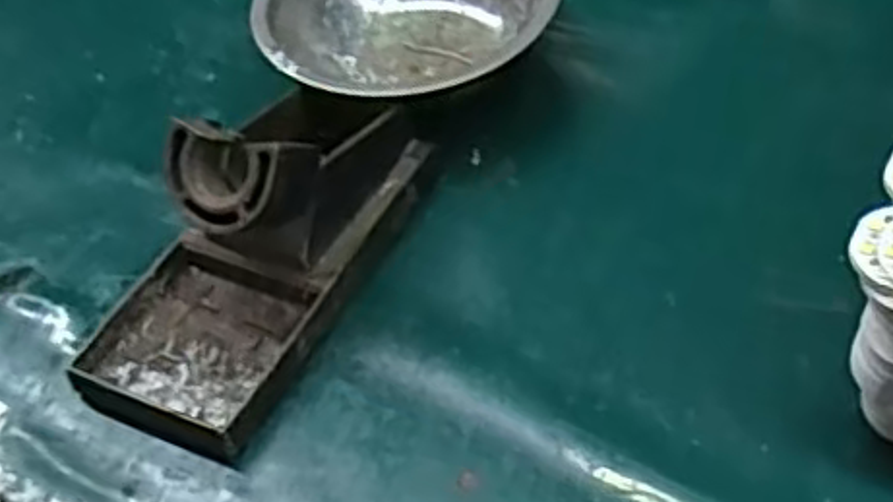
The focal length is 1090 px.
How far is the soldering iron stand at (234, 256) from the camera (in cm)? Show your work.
Edges: (324, 95), (175, 445)
Actual size ≈ 13.7 cm
Size in the image = sqrt((324 - 175)^2 + (445 - 95)^2) = 380 px
Depth = focal length * actual size / size in the image = 1090 * 13.7 / 380 = 39.3 cm
